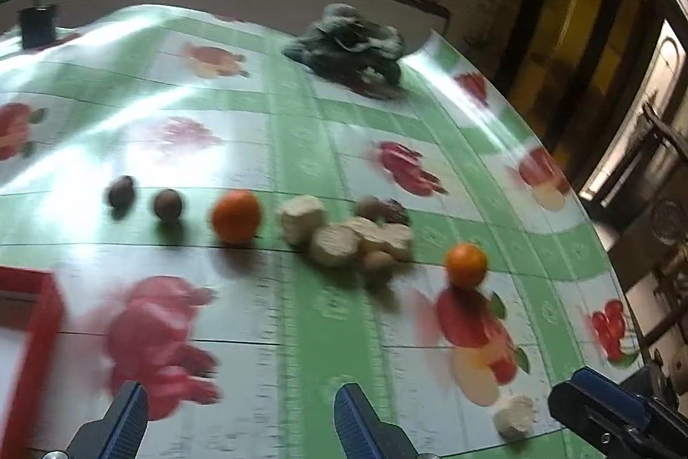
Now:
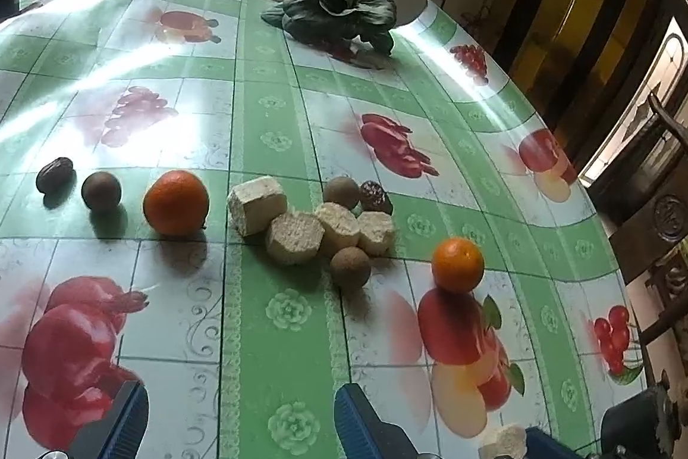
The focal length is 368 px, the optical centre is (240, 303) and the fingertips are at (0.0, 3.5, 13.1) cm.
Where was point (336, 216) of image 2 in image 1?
[364, 227]
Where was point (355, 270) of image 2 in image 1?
[384, 269]
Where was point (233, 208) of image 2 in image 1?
[283, 221]
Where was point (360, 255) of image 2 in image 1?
[387, 258]
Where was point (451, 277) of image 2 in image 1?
[461, 277]
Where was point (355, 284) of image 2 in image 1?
[384, 281]
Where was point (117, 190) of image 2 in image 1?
[180, 205]
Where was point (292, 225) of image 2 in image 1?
[331, 234]
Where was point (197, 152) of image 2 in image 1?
[243, 175]
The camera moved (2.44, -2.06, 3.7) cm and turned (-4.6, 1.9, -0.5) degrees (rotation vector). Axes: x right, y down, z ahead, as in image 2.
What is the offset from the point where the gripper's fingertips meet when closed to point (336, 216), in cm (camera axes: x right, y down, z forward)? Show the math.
In image 1: (364, 227)
Lens distortion: too large to triangulate
Depth ≈ 19.7 cm
Right of the camera ≈ 5.4 cm
Down from the camera ≈ -4.9 cm
From the fingertips = (right, down, depth) - fingertips = (5.4, -4.9, 19.7) - (0.0, 3.5, 13.1) = (5.4, -8.4, 6.6) cm
Between the fingers? no
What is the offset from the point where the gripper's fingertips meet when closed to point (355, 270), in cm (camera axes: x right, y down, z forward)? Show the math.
In image 1: (384, 269)
Lens distortion: small
With the camera's turn undone = (384, 269) rotated by (4.6, -1.9, 0.5) degrees = (372, 241)
Shift in y = 241 - 270 = -29 px
Pixels from centre = 241 - 303 = -62 px
Depth = (focal length * move down - pixels from centre * move ahead) / shift = (368 * (-2.06) - (-62) * 3.7) / (-29) = (-758.08 - (-229.4)) / (-29) = -528.68 / (-29) = 18.2 cm
Right of the camera ≈ 5.9 cm
Down from the camera ≈ -1.7 cm
From the fingertips = (right, down, depth) - fingertips = (5.9, -1.7, 18.2) - (0.0, 3.5, 13.1) = (5.9, -5.2, 5.1) cm
Between the fingers? no
